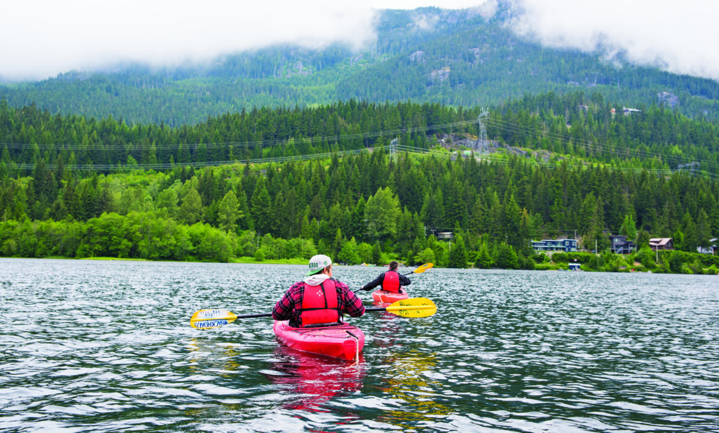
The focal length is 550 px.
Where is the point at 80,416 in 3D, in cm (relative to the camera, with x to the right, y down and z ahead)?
(-568, 408, 1123)

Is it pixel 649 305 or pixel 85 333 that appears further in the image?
pixel 649 305

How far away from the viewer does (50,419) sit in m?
11.0

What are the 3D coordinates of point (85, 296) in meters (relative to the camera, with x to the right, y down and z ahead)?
(-18.47, 5.39, 37.09)

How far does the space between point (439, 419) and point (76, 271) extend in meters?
70.9

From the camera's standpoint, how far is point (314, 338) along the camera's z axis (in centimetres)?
1703

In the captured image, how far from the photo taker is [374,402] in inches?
501

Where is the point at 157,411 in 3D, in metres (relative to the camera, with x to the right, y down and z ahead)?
(-4.29, 4.14, 11.71)

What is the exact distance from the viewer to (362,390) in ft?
45.8

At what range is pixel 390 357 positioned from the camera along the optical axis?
1847cm

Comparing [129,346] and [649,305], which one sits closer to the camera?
[129,346]

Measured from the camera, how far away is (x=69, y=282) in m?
50.9

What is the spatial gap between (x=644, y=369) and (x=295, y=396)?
461 inches

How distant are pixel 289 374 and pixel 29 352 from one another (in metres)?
8.96

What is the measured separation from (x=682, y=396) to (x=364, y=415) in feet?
29.1

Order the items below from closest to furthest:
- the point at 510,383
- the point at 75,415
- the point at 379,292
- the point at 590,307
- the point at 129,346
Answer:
1. the point at 75,415
2. the point at 510,383
3. the point at 129,346
4. the point at 379,292
5. the point at 590,307

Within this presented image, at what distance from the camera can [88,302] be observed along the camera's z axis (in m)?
33.2

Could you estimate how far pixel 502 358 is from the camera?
1911cm

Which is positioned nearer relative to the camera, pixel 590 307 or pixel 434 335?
pixel 434 335

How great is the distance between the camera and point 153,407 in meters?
12.0

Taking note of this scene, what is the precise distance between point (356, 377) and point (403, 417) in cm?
383

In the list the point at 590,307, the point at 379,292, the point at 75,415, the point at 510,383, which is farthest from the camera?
the point at 590,307

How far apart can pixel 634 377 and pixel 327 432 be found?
10.8m
